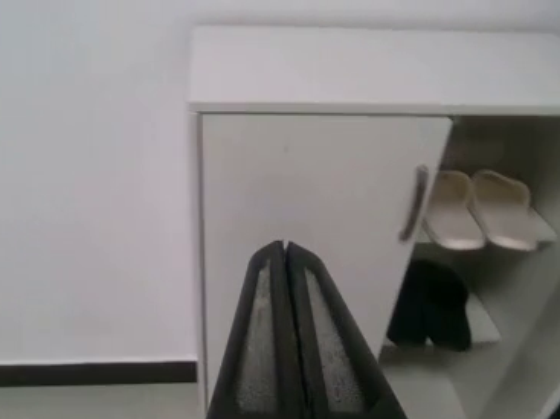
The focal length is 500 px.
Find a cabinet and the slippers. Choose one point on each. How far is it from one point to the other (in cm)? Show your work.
Cabinet: pixel (307, 168), depth ≈ 48.0 cm
Slippers: pixel (487, 209), depth ≈ 66.8 cm
Difference across the image ≈ 26.4 cm
Depth difference = 66.8 − 48.0 = 18.8 cm
Total distance = √(difference across the image² + depth difference²) = √(26.4² + 18.8²) = 32.4 cm
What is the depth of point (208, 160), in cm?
46.4
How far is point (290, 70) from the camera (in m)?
0.495
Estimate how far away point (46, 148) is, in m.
0.731
